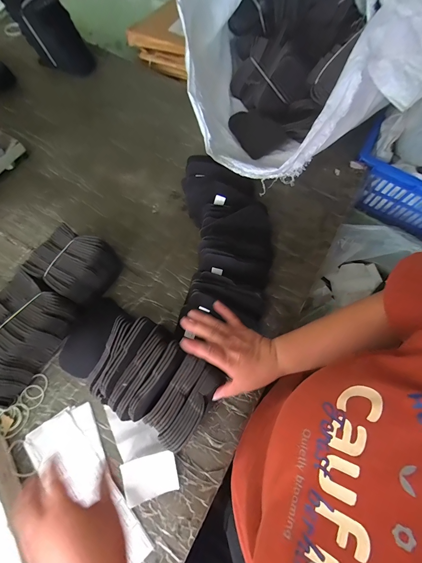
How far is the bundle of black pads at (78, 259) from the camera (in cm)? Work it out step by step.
Endpoints: (43, 243), (110, 287)
Actual span ≈ 16.1 cm
Apparent span = sqrt((110 - 43)^2 + (287 - 243)^2) = 80 px
Focal length ≈ 270 px
Distance from the camera = focal length * actual span / apparent span = 270 * 16.1 / 80 = 54.3 cm
